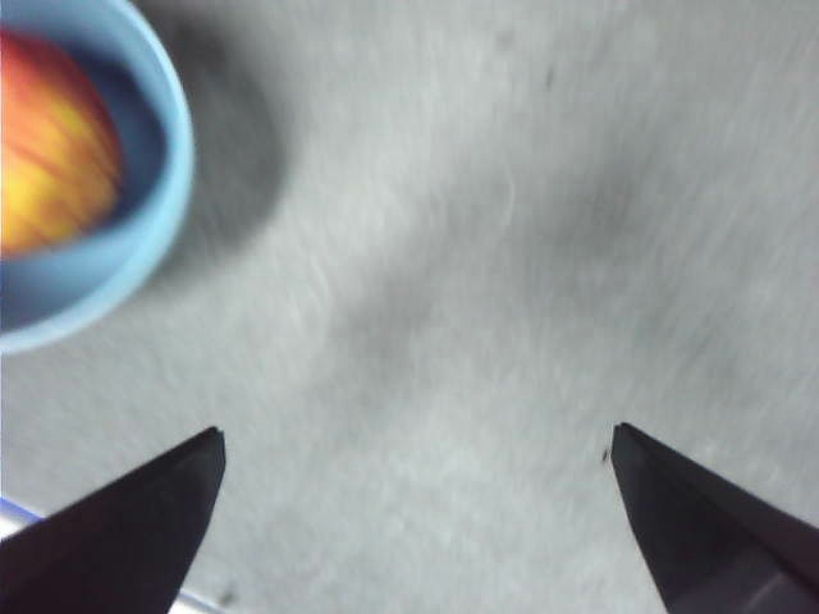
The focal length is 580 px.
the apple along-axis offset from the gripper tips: 62mm.
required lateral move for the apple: Left.
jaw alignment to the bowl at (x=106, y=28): 103mm to the left / 88mm up.
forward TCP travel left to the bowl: 106mm.
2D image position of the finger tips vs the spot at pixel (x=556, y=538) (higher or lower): Higher.
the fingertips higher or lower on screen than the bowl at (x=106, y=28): Lower.
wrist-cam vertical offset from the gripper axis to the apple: 46mm up.
